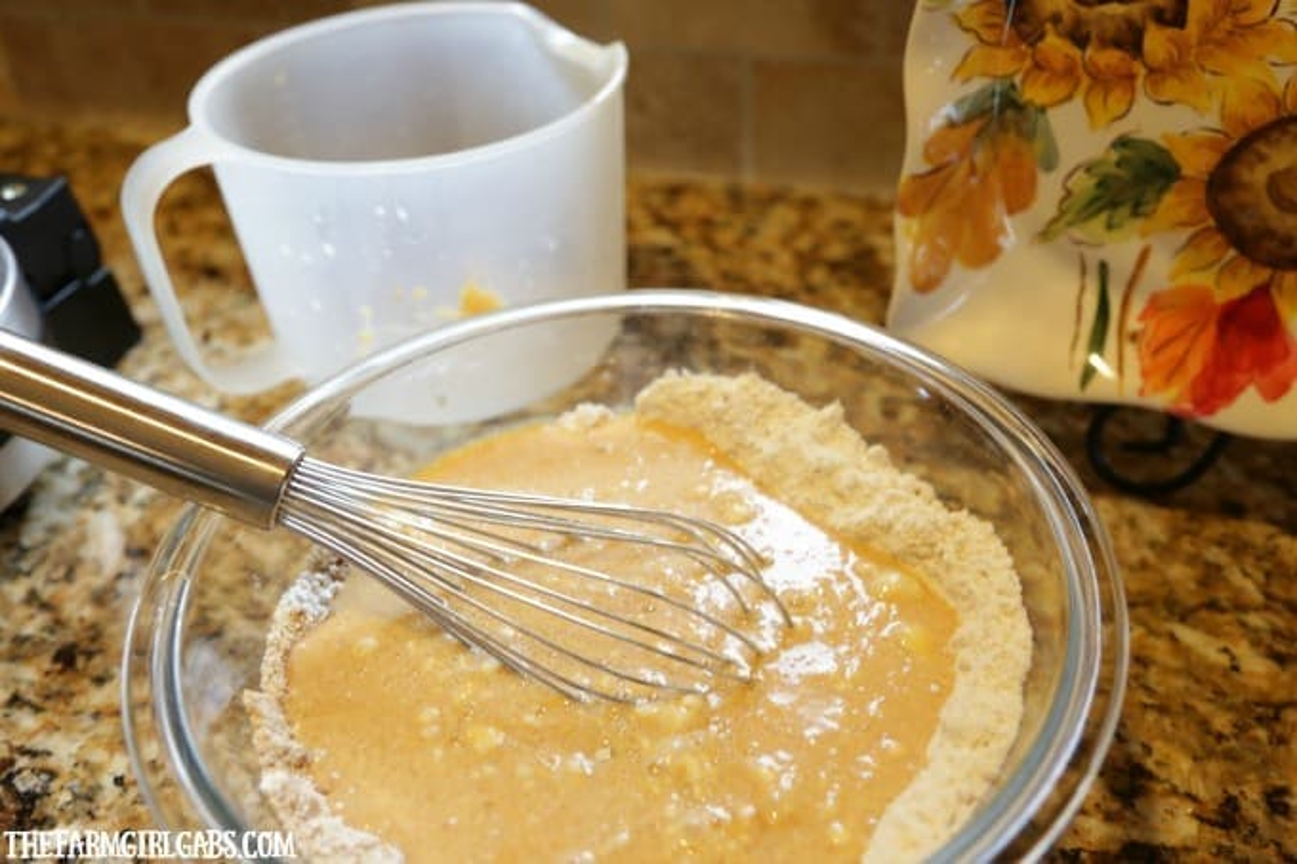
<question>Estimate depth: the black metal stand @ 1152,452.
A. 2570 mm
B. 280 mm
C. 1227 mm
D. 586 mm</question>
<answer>D. 586 mm</answer>
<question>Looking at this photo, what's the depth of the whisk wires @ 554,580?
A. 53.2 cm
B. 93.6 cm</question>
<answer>A. 53.2 cm</answer>
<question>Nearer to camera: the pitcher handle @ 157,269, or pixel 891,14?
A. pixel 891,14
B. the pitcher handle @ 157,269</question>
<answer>B. the pitcher handle @ 157,269</answer>
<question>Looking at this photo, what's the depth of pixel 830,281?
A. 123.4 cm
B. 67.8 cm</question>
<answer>B. 67.8 cm</answer>
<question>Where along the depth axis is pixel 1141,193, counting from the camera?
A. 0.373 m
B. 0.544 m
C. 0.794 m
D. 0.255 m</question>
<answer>B. 0.544 m</answer>
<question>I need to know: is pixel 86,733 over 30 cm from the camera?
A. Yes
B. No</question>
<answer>A. Yes</answer>
